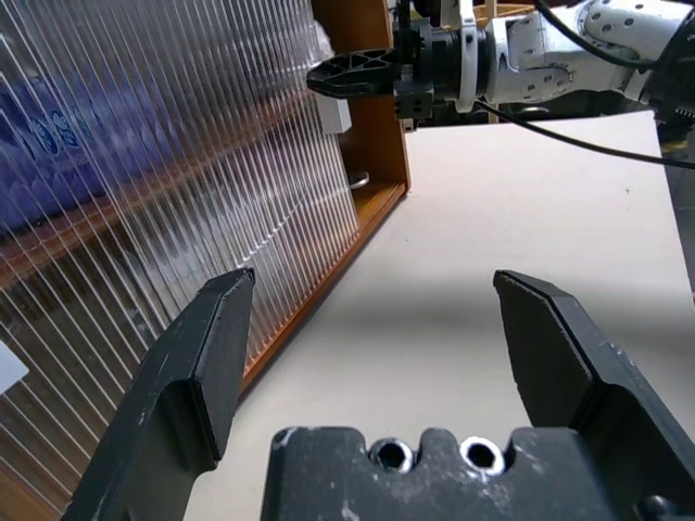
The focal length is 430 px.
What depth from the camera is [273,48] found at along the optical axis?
11.89 inches

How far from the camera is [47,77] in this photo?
0.19 m

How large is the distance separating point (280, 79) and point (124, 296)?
188 mm

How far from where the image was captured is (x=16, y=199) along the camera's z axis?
0.608ft

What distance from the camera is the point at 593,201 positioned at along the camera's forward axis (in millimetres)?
441

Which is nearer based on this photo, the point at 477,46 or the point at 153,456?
the point at 153,456

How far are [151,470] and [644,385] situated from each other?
0.08 m

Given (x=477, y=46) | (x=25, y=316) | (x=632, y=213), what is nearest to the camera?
(x=25, y=316)

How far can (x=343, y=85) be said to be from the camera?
1.045 feet

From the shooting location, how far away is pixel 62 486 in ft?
0.67

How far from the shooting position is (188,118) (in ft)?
0.83

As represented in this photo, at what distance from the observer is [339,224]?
39.2 cm

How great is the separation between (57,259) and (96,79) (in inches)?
3.57

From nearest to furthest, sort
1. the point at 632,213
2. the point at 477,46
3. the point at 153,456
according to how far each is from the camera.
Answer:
the point at 153,456, the point at 477,46, the point at 632,213

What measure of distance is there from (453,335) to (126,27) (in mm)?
278

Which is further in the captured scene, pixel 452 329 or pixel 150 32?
pixel 452 329

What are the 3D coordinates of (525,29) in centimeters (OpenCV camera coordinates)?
(12.2, -16.2, 29.2)

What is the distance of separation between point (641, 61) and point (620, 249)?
0.15m

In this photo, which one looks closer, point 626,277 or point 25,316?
point 25,316

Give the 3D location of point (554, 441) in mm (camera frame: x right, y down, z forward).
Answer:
(29, 25, 60)

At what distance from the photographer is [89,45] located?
0.666 feet

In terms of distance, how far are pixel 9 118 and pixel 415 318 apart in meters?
0.28

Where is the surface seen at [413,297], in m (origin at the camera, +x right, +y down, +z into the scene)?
(0.054, 0.030, 0.363)
